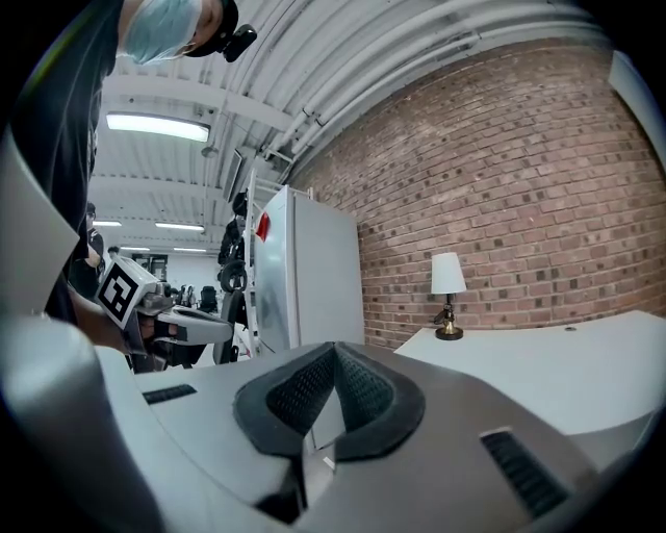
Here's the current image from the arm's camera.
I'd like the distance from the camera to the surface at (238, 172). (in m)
1.864 m, roughly.
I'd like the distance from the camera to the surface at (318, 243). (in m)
0.837 m, roughly.
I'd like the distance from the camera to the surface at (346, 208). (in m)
1.285 m, roughly.
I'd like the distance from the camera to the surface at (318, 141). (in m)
1.588 m, roughly.
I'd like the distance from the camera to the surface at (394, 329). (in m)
0.920 m, roughly.
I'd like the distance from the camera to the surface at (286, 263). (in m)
0.683 m, roughly.
